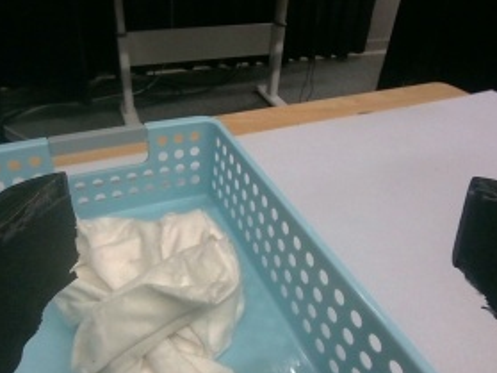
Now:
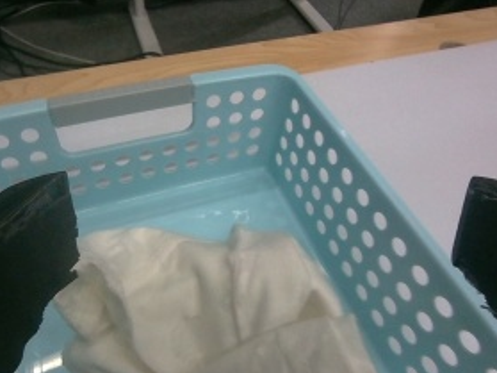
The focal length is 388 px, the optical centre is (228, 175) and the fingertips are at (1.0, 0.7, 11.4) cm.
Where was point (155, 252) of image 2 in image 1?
[114, 227]
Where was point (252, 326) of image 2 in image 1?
[170, 253]
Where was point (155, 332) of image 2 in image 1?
[110, 267]
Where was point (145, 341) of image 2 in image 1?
[102, 271]
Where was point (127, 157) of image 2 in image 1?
[101, 181]
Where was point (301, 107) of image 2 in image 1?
[221, 142]
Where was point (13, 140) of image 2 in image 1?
[23, 164]
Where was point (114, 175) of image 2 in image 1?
[92, 195]
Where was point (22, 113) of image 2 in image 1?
[30, 145]
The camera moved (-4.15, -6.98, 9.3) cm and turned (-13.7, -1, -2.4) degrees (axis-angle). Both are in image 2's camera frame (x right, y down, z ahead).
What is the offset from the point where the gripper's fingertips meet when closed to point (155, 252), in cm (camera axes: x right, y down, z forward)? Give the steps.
In image 1: (114, 227)
Lens distortion: small
Without the rotation = (114, 227) rotated by (13.7, 1, 2.4) degrees = (121, 129)
Shift in y = 129 - 252 = -123 px
Pixels from centre = 129 - 175 = -46 px
Depth = (focal length * move down - pixels from centre * move ahead) / shift = (388 * (-6.98) - (-46) * 9.3) / (-123) = (-2708.24 - (-427.8)) / (-123) = -2280.44 / (-123) = 18.5 cm
Right of the camera = (x - centre x) * depth / focal length = (155 - 228) * 18.5 / 388 = -3.5 cm
Down from the camera = (y - centre y) * depth / focal length = (252 - 175) * 18.5 / 388 = 3.7 cm
From the fingertips = (right, down, depth) - fingertips = (-3.5, 3.7, 18.5) - (1.0, 0.7, 11.4) = (-4.5, 3.0, 7.1) cm
Between the fingers? no
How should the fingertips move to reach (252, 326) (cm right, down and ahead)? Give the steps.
In image 1: (170, 253)
Lens distortion: small
Without the rotation = (170, 253) rotated by (13.7, 1, 2.4) degrees = (177, 157)
Shift in y = 157 - 326 = -169 px
Pixels from centre = 157 - 175 = -18 px
Depth = (focal length * move down - pixels from centre * move ahead) / shift = (388 * (-6.98) - (-18) * 9.3) / (-169) = (-2708.24 - (-167.4)) / (-169) = -2540.84 / (-169) = 15.0 cm
Right of the camera = (x - centre x) * depth / focal length = (252 - 228) * 15.0 / 388 = 0.9 cm
Down from the camera = (y - centre y) * depth / focal length = (326 - 175) * 15.0 / 388 = 5.8 cm
From the fingertips = (right, down, depth) - fingertips = (0.9, 5.8, 15.0) - (1.0, 0.7, 11.4) = (-0.1, 5.1, 3.6) cm
Between the fingers? no
